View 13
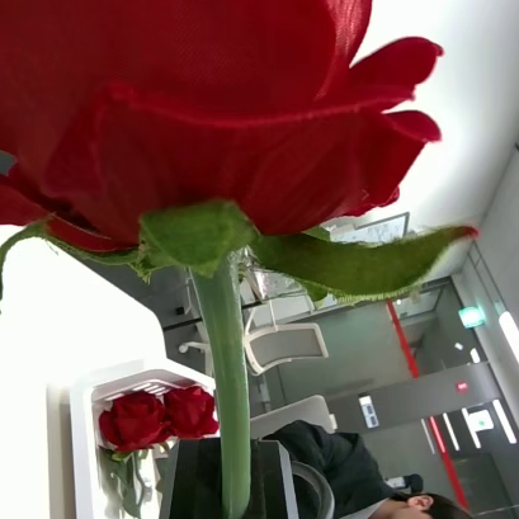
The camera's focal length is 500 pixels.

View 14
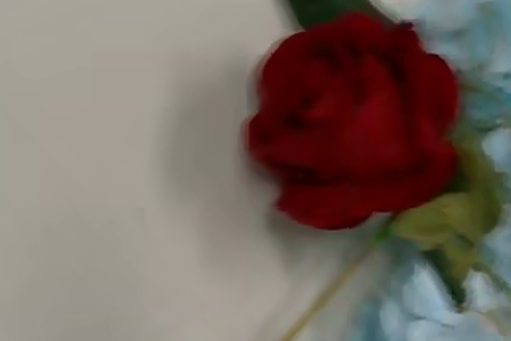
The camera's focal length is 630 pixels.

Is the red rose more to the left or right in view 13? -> Left.
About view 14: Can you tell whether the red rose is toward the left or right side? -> Right.
